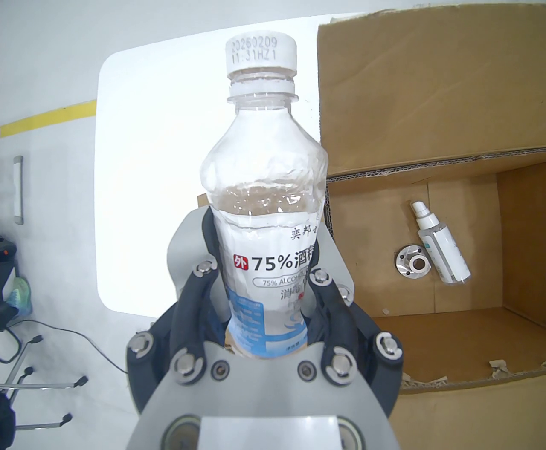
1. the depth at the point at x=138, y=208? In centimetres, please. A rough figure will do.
Depth: 44 cm.
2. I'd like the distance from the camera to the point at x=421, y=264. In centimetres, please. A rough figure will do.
It's roughly 32 cm from the lens.
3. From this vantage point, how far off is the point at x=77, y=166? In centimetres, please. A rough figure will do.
Roughly 120 cm.
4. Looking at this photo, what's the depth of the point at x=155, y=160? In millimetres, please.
The camera is 423 mm from the point at x=155, y=160.
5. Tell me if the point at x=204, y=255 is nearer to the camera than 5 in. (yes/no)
yes
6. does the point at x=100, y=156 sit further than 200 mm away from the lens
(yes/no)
yes
